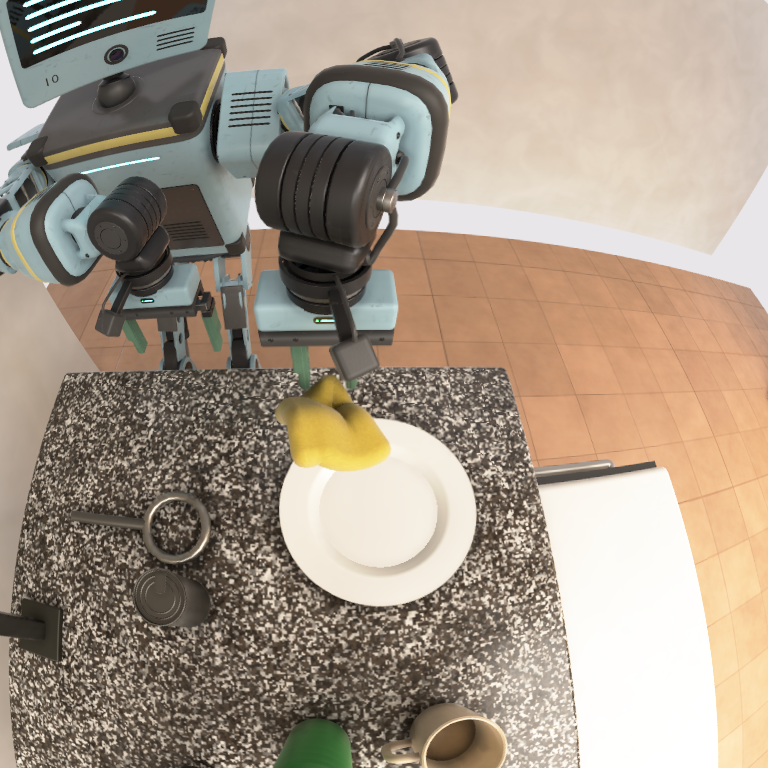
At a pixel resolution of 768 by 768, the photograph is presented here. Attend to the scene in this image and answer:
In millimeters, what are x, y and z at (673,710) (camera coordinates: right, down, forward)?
(493, 556, 381)

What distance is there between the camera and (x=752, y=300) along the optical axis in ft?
9.009

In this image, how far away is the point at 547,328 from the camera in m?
2.034

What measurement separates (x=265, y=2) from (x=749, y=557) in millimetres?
3972

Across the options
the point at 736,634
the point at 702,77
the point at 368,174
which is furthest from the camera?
the point at 702,77

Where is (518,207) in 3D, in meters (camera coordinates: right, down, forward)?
(1.034, -1.357, 2.734)

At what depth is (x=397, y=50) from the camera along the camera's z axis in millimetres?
337

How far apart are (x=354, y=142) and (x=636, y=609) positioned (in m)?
0.738

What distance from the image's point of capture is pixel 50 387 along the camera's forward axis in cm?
118.6

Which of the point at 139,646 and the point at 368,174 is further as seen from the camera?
the point at 139,646

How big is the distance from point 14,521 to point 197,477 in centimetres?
113.9

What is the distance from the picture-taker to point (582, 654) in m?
0.456

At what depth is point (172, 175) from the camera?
0.568 m

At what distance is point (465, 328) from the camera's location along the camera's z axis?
1.960 m

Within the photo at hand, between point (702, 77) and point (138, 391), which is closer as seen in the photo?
point (138, 391)

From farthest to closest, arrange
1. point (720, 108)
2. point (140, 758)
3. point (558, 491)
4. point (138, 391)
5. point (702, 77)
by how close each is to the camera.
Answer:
point (720, 108)
point (702, 77)
point (558, 491)
point (138, 391)
point (140, 758)

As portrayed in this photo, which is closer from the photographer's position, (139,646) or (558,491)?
(139,646)

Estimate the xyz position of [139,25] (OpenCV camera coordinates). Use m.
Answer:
(-0.343, -0.503, 0.317)

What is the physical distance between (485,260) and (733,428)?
193.7 centimetres

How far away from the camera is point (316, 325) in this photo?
0.306 m

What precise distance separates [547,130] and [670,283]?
5.064 feet

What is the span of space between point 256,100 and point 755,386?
336.8cm

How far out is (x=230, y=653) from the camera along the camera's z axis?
38.2 centimetres
